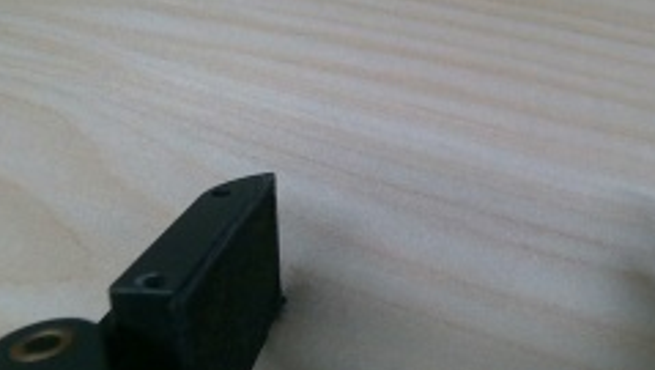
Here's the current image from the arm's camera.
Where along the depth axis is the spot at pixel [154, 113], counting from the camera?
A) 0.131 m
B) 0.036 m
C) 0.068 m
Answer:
A) 0.131 m
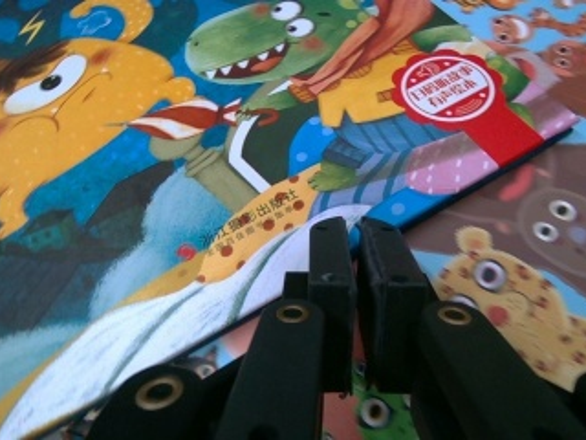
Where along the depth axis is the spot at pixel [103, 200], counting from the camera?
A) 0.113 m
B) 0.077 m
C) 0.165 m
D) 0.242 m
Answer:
A) 0.113 m
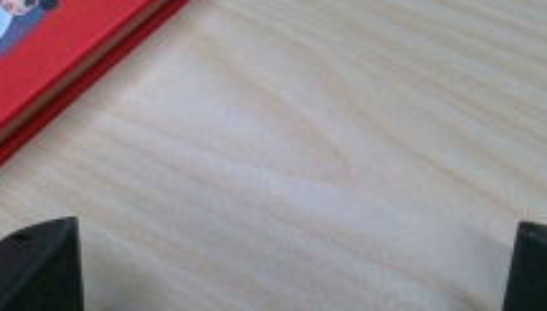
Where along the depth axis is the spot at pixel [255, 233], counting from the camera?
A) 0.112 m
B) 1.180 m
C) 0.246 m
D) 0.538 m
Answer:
A) 0.112 m
